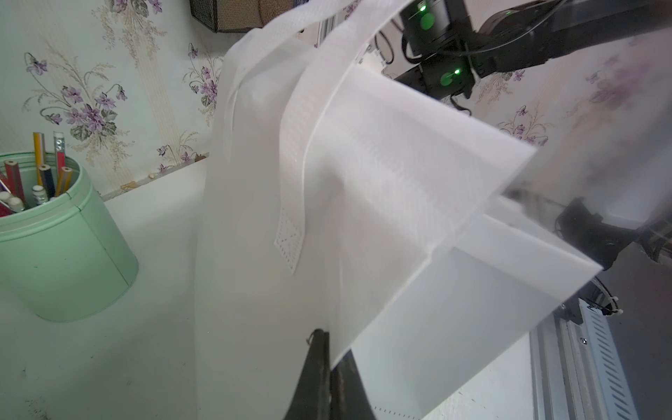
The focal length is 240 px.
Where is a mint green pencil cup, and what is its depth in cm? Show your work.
Location: (68, 261)
Opposite edges: (69, 157), (69, 321)
Size in pixels = 321 - 157 = 164 px
True size ≈ 17.8 cm
Distance = focal length · true size / size in pixels = 240 · 17.8 / 164 = 26.0 cm
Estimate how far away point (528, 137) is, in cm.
66.1
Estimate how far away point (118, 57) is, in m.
0.391
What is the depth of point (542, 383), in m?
0.330
